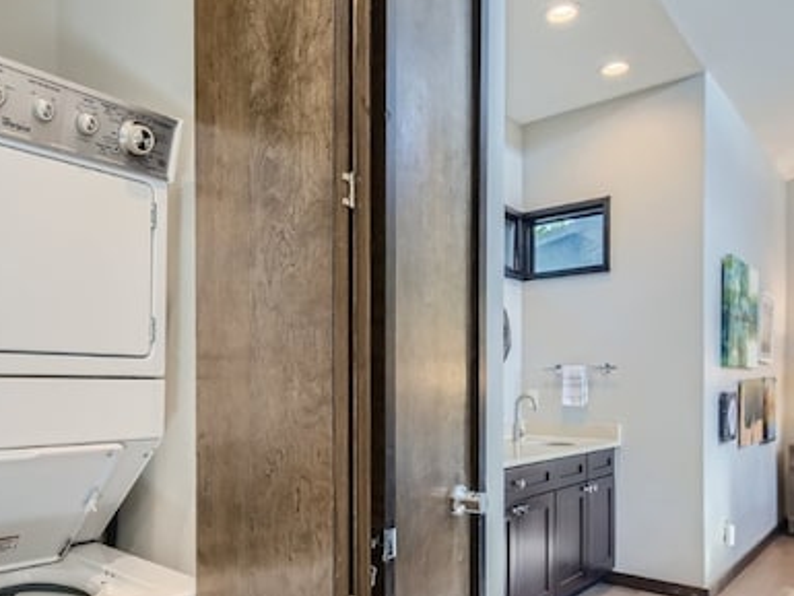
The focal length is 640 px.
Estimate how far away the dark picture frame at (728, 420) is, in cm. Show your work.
Endpoints: (728, 391), (728, 442)
True size: about 31.4 cm
Apparent size = 442 - 391 = 51 px
Depth = focal length * true size / apparent size = 640 * 31.4 / 51 = 394.0 cm
